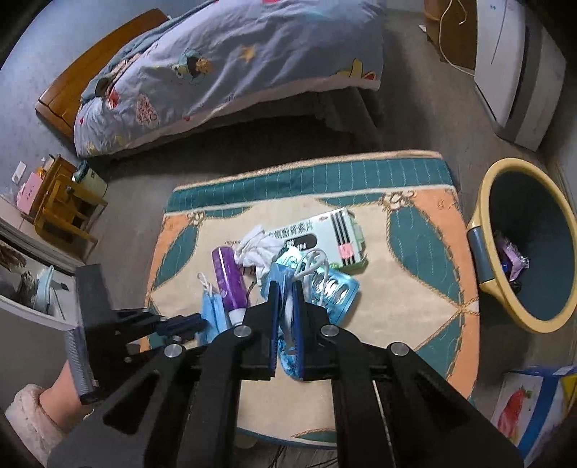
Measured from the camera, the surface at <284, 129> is 744 mm away.
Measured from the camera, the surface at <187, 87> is 491 mm away.
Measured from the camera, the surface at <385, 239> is 253 mm away.
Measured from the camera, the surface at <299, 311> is 95 mm away.
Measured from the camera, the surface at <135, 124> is 687 mm away.
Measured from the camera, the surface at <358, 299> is 236 mm away.
